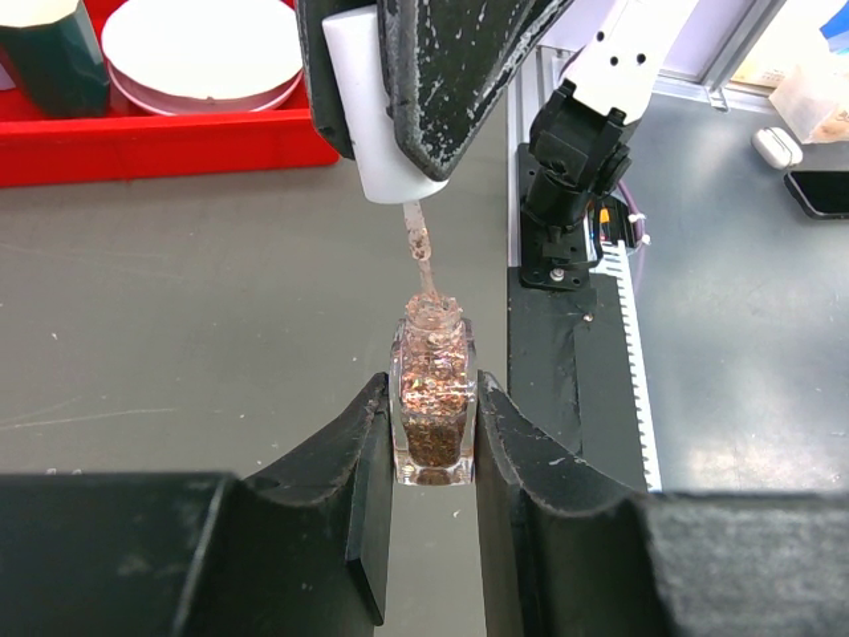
Prompt: How broad is the bottle at (x=434, y=368), in cm? Roughly is fine.
Response: 2 cm

Prompt: Report the longest visible dimension of the bottle at (x=434, y=368). In cm, please. Roughly is fine.
Response: 5 cm

Prompt: Pick the nearer of the white cap and the bottle at (x=434, y=368).
Response: The white cap

